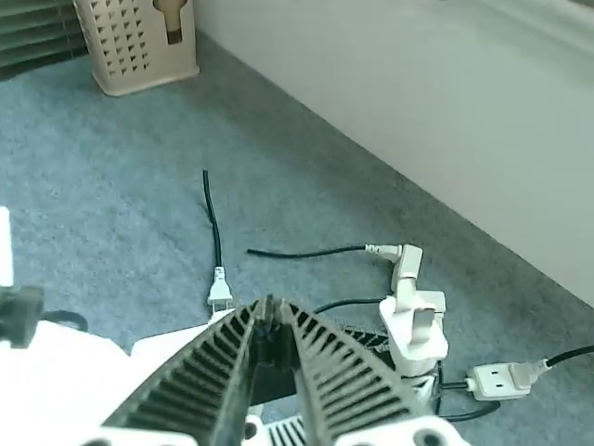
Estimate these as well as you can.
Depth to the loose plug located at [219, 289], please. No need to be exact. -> I'd estimate 41 centimeters.
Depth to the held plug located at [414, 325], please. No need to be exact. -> I'd estimate 30 centimeters.
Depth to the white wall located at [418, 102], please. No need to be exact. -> I'd estimate 50 centimeters.
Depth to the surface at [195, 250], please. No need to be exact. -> I'd estimate 44 centimeters.
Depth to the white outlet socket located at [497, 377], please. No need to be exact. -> I'd estimate 39 centimeters.
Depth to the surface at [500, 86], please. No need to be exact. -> I'd estimate 42 centimeters.
